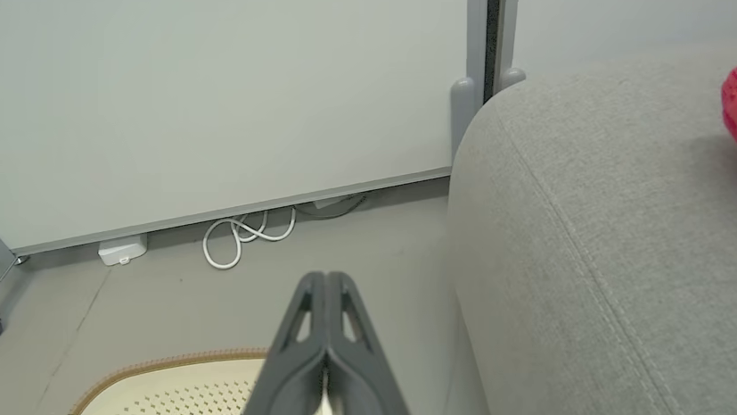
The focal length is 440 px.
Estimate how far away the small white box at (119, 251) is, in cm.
91.7
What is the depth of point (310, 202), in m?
0.936
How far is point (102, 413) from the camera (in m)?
0.498
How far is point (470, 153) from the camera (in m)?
0.443
